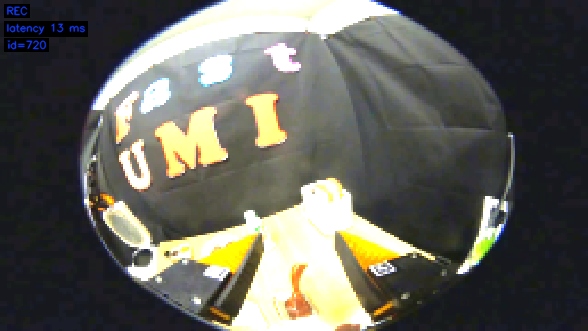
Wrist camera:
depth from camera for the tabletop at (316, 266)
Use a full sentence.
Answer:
The tabletop at (316, 266) lies at roughly 33 centimetres from the camera.
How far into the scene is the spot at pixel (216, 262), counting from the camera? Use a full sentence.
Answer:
From the viewpoint of this photo, the spot at pixel (216, 262) is 7 centimetres away.
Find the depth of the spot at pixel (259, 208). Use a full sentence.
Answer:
In camera coordinates, the spot at pixel (259, 208) has a depth of 77 centimetres.
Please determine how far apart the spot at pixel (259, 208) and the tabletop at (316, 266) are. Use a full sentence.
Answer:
The spot at pixel (259, 208) and the tabletop at (316, 266) are 51 centimetres apart.
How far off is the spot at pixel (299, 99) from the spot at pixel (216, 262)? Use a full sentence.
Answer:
The spot at pixel (299, 99) lies at a distance from the spot at pixel (216, 262) of about 81 centimetres.
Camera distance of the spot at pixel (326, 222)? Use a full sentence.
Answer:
From the lens, the spot at pixel (326, 222) is about 43 centimetres away.
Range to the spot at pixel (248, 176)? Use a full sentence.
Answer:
The camera's distance to the spot at pixel (248, 176) comes out to 71 centimetres.
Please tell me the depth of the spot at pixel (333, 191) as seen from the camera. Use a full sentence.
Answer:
Relative to the camera, the spot at pixel (333, 191) sits at a depth of 45 centimetres.
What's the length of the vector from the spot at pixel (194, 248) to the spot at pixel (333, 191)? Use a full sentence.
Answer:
In the real scene, the spot at pixel (194, 248) and the spot at pixel (333, 191) are separated by 71 centimetres, point to point.
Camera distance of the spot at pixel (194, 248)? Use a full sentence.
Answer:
The camera sees the spot at pixel (194, 248) at a depth of 48 centimetres.
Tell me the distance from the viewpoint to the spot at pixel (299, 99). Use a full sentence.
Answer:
Judging by eye, the spot at pixel (299, 99) is 70 centimetres from the camera.
